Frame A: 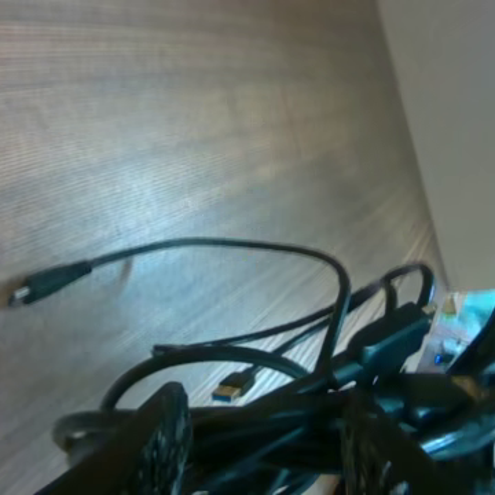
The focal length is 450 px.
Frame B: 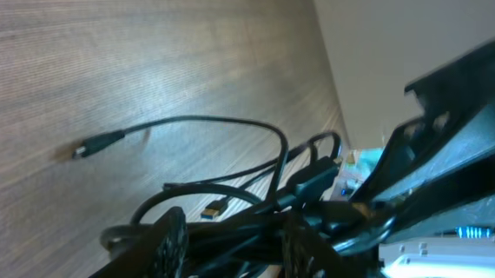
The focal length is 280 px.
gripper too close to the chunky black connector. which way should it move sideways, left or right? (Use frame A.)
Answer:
right
